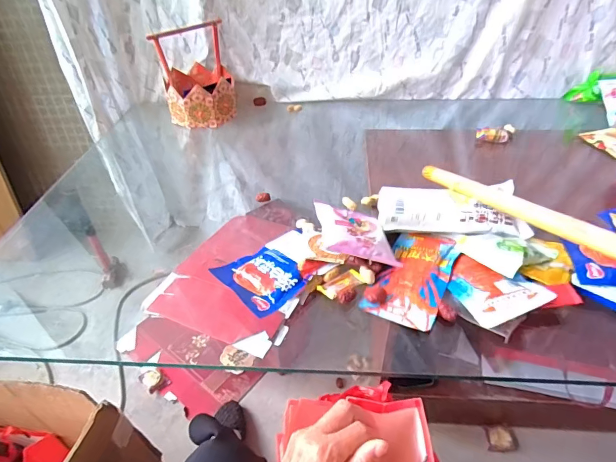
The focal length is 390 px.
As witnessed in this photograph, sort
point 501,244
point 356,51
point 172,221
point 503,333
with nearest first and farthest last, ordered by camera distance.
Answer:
1. point 503,333
2. point 501,244
3. point 356,51
4. point 172,221

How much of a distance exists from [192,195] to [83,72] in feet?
1.609

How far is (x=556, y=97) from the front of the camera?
1006 mm

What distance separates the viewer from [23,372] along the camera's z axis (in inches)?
39.94

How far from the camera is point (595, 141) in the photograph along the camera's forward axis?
32.76 inches

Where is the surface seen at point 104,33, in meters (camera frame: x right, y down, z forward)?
(-0.502, -0.488, 0.972)

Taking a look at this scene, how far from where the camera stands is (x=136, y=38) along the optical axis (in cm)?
101.4

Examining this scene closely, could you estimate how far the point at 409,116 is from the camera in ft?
3.535

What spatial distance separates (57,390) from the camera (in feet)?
1.770

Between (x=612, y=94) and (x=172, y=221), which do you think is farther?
(x=172, y=221)

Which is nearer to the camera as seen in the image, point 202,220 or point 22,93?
point 22,93

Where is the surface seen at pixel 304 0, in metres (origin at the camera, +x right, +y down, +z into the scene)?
(-0.009, -0.541, 0.923)

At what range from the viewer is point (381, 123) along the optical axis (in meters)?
1.097

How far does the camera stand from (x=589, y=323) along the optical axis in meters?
0.719

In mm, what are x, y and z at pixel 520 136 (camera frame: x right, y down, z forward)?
(587, -260, 1085)

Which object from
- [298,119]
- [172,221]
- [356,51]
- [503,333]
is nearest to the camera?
[503,333]

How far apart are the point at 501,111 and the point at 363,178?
1.353 feet

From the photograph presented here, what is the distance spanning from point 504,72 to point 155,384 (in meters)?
1.159

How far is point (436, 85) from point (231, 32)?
0.534 m

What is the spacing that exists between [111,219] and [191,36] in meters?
0.625

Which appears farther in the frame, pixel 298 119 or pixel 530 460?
pixel 298 119

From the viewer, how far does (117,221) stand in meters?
1.263

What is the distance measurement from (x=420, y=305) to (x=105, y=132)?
0.935 meters
